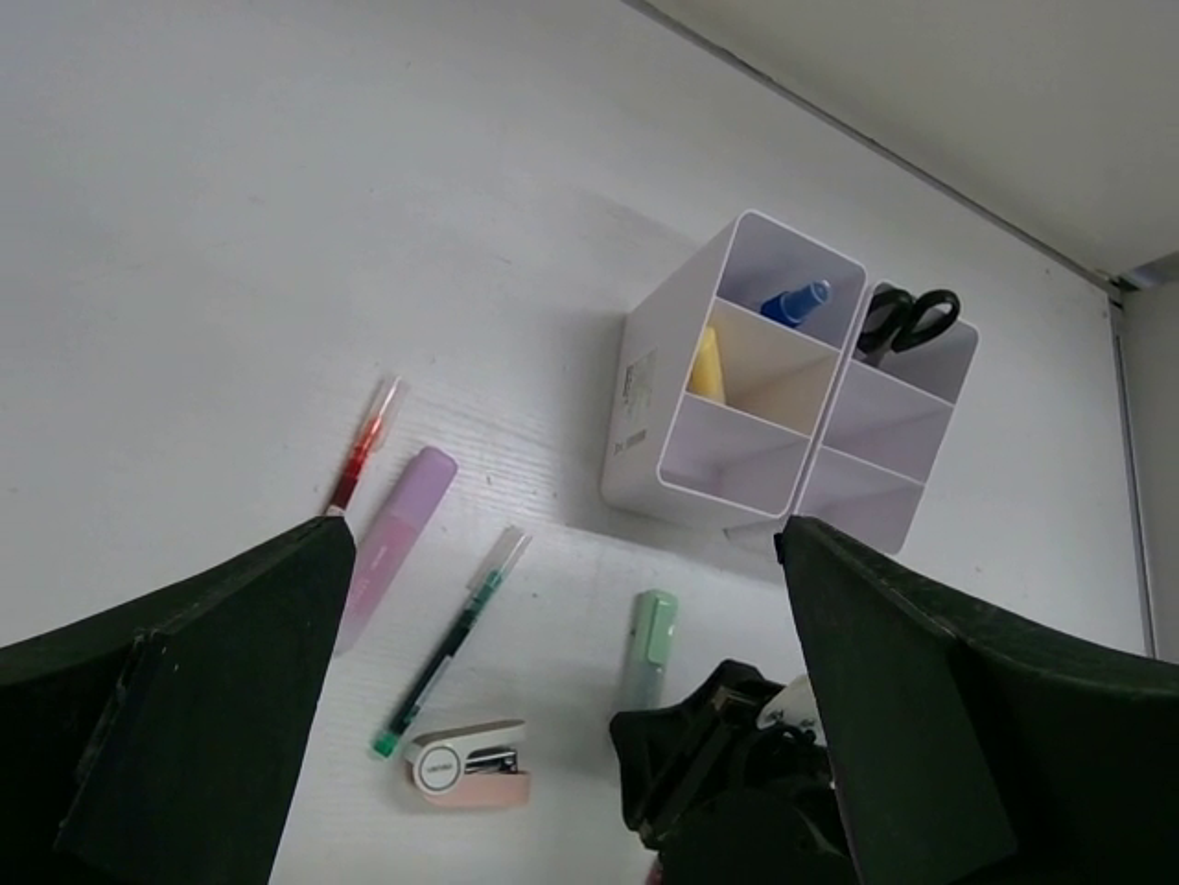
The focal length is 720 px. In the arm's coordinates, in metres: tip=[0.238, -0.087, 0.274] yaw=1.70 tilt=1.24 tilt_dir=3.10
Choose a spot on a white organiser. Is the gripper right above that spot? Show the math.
White organiser: pixel (730, 471)
Spot straight below the gripper: (358, 622)
Error right in the picture: about 0.232 m
Error up in the picture: about 0.106 m
Picture right, in the arm's axes = (cos(yaw), sin(yaw)) = (cos(1.70), sin(1.70)) = (-0.129, 0.992)
Picture up, in the arm's axes = (-sin(yaw), cos(yaw)) = (-0.992, -0.129)
Move = error right * picture right + error up * picture up = 0.232 * (-0.129, 0.992) + 0.106 * (-0.992, -0.129) = (-0.135, 0.216) m
New position = tip + move = (0.238, -0.087) + (-0.135, 0.216) = (0.103, 0.129) m
Length of the move = sqrt((-0.135)^2 + 0.216^2) = 0.255 m
Lined up (within 0.02 m)? 0.255 >= 0.02, so no
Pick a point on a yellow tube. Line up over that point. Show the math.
Yellow tube: pixel (706, 382)
Spot straight below the gripper: (358, 622)
Error right in the picture: about 0.172 m
Error up in the picture: about 0.137 m
Picture right, in the arm's axes = (cos(yaw), sin(yaw)) = (cos(1.70), sin(1.70)) = (-0.129, 0.992)
Picture up, in the arm's axes = (-sin(yaw), cos(yaw)) = (-0.992, -0.129)
Move = error right * picture right + error up * picture up = 0.172 * (-0.129, 0.992) + 0.137 * (-0.992, -0.129) = (-0.158, 0.153) m
New position = tip + move = (0.238, -0.087) + (-0.158, 0.153) = (0.080, 0.066) m
Length of the move = sqrt((-0.158)^2 + 0.153^2) = 0.220 m
Lined up to begin with (within 0.02 m)? 0.220 >= 0.02, so no
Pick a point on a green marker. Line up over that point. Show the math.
Green marker: pixel (509, 548)
Spot straight below the gripper: (358, 622)
Error right in the picture: about 0.083 m
Error up in the picture: about 0.046 m
Picture right, in the arm's axes = (cos(yaw), sin(yaw)) = (cos(1.70), sin(1.70)) = (-0.129, 0.992)
Picture up, in the arm's axes = (-sin(yaw), cos(yaw)) = (-0.992, -0.129)
Move = error right * picture right + error up * picture up = 0.083 * (-0.129, 0.992) + 0.046 * (-0.992, -0.129) = (-0.056, 0.076) m
New position = tip + move = (0.238, -0.087) + (-0.056, 0.076) = (0.182, -0.011) m
Length of the move = sqrt((-0.056)^2 + 0.076^2) = 0.094 m
Lined up to begin with (within 0.02 m)? 0.094 >= 0.02, so no
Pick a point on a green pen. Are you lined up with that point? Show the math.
Green pen: pixel (656, 609)
Spot straight below the gripper: (358, 622)
Error right in the picture: about 0.180 m
Error up in the picture: about 0.013 m
Picture right, in the arm's axes = (cos(yaw), sin(yaw)) = (cos(1.70), sin(1.70)) = (-0.129, 0.992)
Picture up, in the arm's axes = (-sin(yaw), cos(yaw)) = (-0.992, -0.129)
Move = error right * picture right + error up * picture up = 0.180 * (-0.129, 0.992) + 0.013 * (-0.992, -0.129) = (-0.036, 0.177) m
New position = tip + move = (0.238, -0.087) + (-0.036, 0.177) = (0.202, 0.090) m
Length of the move = sqrt((-0.036)^2 + 0.177^2) = 0.181 m
Lined up (within 0.02 m)? 0.181 >= 0.02, so no
